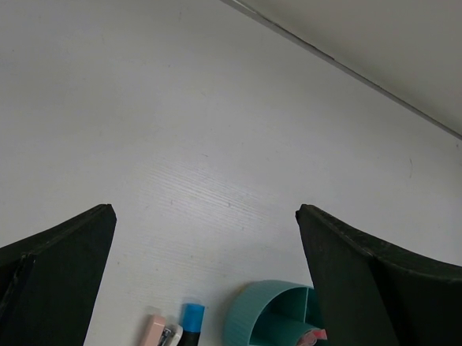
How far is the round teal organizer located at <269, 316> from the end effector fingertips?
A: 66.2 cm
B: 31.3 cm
B
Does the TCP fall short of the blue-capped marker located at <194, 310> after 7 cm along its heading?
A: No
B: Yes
A
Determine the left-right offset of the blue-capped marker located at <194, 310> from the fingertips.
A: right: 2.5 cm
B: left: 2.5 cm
B
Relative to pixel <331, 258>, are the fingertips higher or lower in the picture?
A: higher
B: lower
A
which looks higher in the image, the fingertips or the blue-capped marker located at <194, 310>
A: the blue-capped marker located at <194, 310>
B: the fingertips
B
